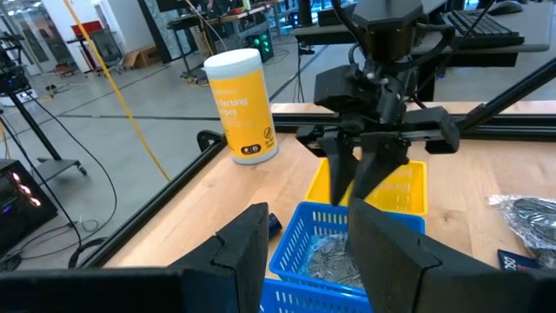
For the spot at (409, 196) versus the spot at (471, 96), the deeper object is the spot at (471, 96).
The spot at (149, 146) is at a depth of 2.96m.
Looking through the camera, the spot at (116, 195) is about 2.25m away.
